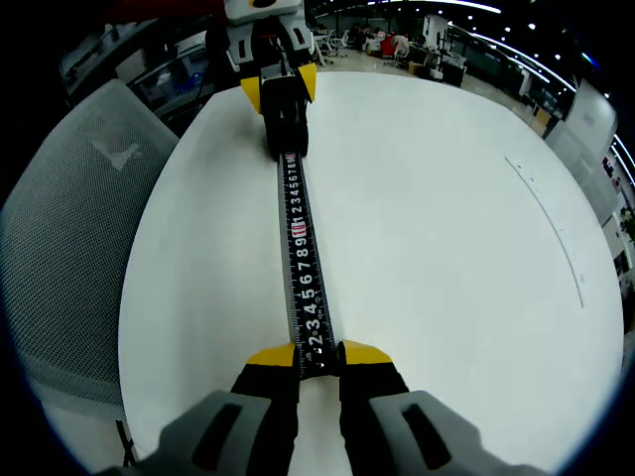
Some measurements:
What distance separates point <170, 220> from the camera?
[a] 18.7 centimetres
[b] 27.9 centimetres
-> a
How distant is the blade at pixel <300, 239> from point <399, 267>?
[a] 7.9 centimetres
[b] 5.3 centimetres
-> a
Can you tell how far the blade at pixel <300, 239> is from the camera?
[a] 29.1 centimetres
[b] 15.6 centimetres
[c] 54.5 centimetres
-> b
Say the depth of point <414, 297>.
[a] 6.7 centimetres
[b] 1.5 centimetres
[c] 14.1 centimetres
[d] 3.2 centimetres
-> c
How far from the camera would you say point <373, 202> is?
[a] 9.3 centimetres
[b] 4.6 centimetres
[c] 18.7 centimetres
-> c
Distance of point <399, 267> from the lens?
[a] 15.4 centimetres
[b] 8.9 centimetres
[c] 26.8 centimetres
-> a
